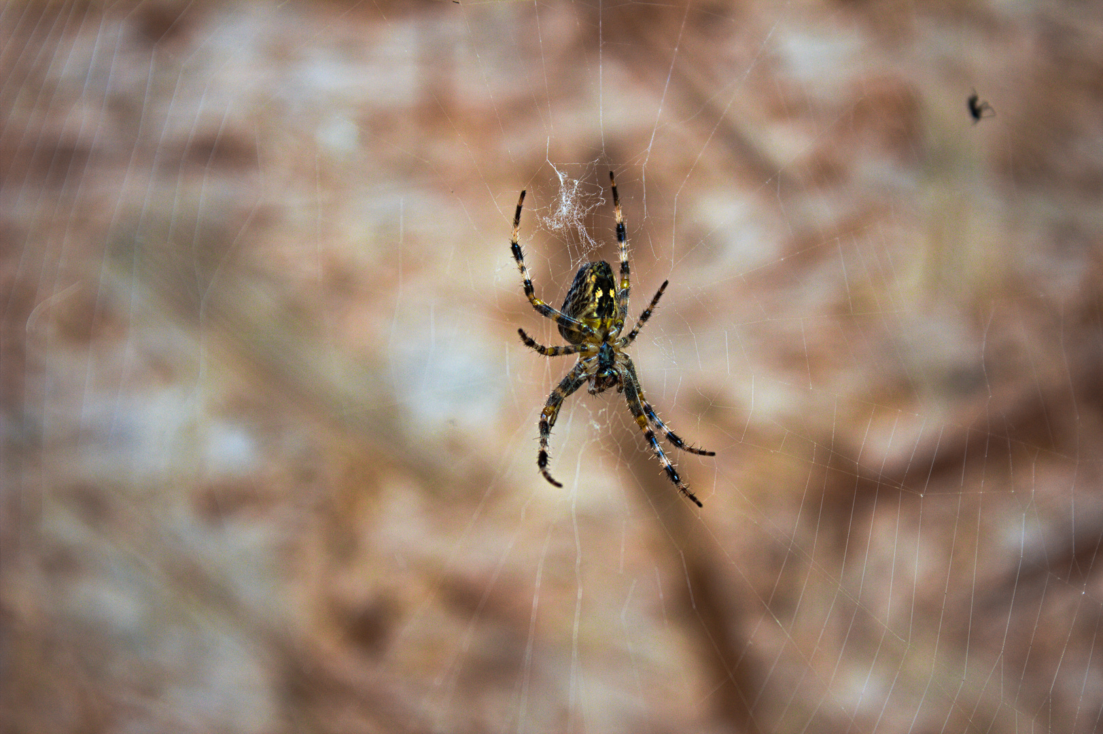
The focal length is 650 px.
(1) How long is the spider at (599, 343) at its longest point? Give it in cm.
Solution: 3.5 centimeters
